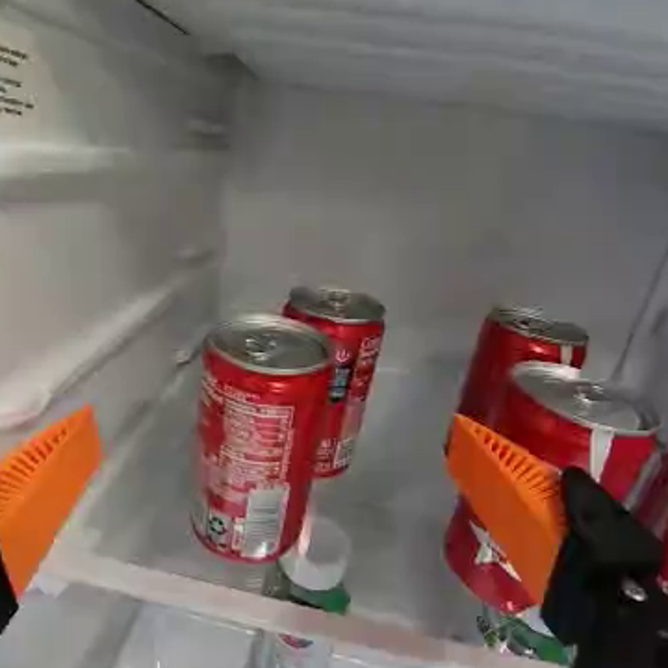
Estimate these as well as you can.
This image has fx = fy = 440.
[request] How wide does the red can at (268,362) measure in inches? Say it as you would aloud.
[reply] Two inches.
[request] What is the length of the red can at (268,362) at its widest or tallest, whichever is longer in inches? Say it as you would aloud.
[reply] Four inches.
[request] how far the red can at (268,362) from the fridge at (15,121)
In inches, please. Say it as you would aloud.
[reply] Five inches.
